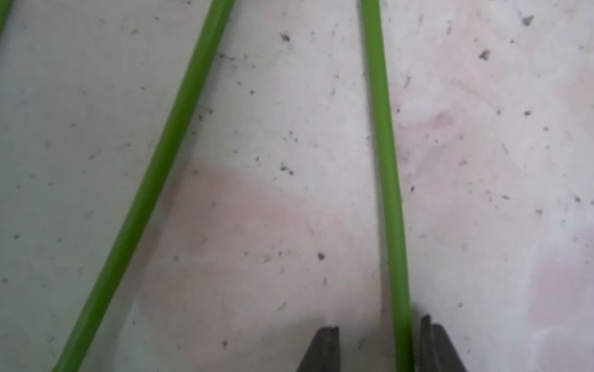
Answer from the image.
1. Tell me how far into the scene the surface at (475,145) sits, measured from the camera.
The surface at (475,145) sits about 9.1 cm away.
2. Estimate the camera's range to the surface at (583,352).
That's 9.2 cm.
3. Q: distance between the surface at (453,219) and the surface at (118,25)?
Approximately 9.9 cm.
4. need distance the surface at (127,127) to the surface at (77,38)
Straight line: 2.5 cm.
